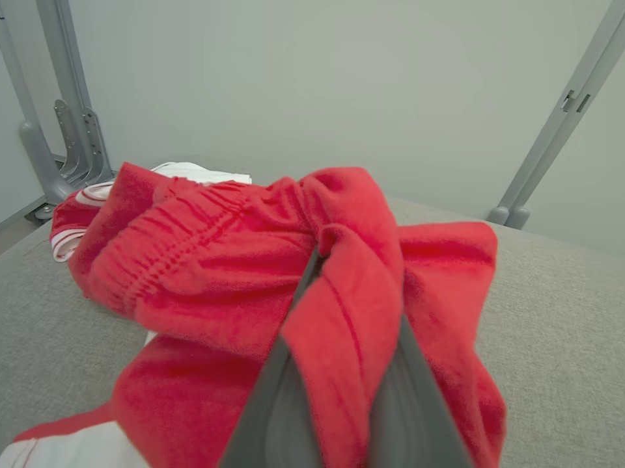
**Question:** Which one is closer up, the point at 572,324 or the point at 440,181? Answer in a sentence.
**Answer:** Weighing the point at 572,324 against the point at 440,181 for camera distance, the nearer is the point at 572,324.

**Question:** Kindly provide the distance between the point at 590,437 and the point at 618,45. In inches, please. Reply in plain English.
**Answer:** Straight-line distance, the point at 590,437 to the point at 618,45: 23.9 inches.

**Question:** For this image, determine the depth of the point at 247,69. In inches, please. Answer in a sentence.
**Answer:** The distance between the lens and the point at 247,69 is 23.1 inches.

